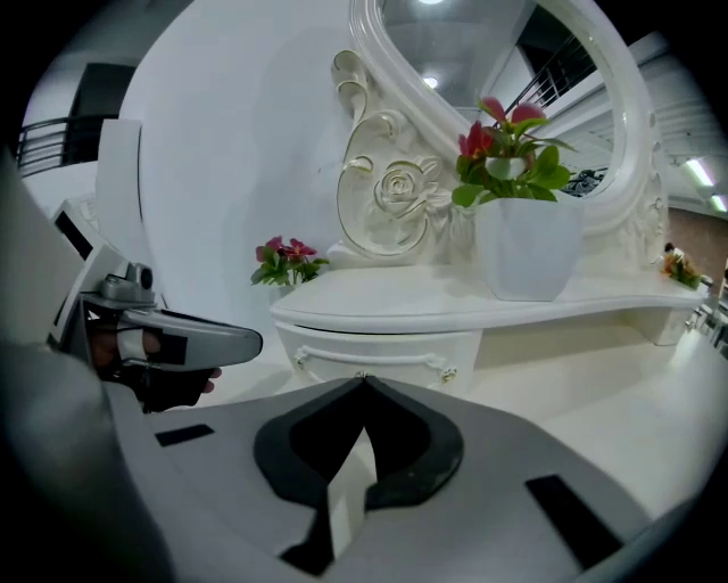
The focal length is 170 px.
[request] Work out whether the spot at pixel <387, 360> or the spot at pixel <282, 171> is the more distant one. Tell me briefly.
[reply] The farther one is the spot at pixel <282, 171>.
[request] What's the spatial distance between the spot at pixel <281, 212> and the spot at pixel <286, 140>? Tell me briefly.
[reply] Close to 12.8 cm.
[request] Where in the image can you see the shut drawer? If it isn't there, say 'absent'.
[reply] <382, 338>
